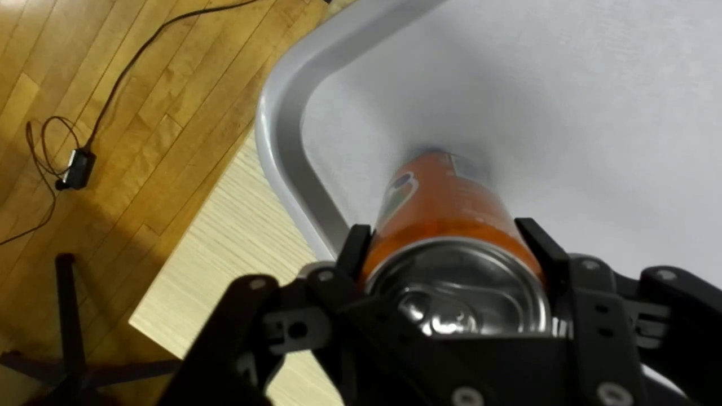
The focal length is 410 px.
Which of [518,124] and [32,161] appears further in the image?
[32,161]

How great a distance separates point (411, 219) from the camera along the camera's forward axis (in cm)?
13.6

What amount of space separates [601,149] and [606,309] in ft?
0.454

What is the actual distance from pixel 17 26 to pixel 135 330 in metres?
0.894

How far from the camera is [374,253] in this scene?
13.2 centimetres

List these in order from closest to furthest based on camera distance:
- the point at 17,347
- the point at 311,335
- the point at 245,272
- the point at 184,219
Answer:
the point at 311,335 < the point at 245,272 < the point at 184,219 < the point at 17,347

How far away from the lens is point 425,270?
0.127 meters

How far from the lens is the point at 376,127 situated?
21.9 cm

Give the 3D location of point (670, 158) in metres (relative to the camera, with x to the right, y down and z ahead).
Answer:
(0.150, -0.020, 0.202)

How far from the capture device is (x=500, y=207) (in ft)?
0.491

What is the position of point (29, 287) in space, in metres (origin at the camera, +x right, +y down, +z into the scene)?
(-1.066, 0.285, 1.310)

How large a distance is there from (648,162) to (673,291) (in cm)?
11.8

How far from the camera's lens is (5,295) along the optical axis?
4.398ft

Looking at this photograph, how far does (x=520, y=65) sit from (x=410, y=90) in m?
0.054

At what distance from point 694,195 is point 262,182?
0.229 m

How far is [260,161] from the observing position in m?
0.222

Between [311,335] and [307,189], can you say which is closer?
[311,335]

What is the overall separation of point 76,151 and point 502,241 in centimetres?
126.0

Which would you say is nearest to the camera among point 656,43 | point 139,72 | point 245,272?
point 656,43

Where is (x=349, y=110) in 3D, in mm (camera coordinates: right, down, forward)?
(-8, -46, 219)

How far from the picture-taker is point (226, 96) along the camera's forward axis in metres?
0.995

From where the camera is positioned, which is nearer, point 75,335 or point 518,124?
point 518,124

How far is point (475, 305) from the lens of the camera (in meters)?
0.127
